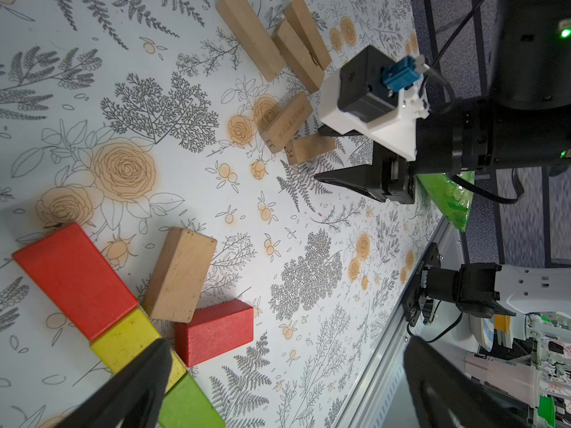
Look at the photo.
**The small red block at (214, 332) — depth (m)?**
About 0.188m from the camera.

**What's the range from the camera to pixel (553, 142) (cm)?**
Roughly 16.7cm.

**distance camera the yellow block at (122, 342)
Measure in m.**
Approximately 0.148m.

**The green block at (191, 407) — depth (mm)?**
174mm.

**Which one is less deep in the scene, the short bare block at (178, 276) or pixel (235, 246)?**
The short bare block at (178, 276) is the nearer one.

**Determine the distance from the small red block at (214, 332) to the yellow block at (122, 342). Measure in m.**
~0.061m

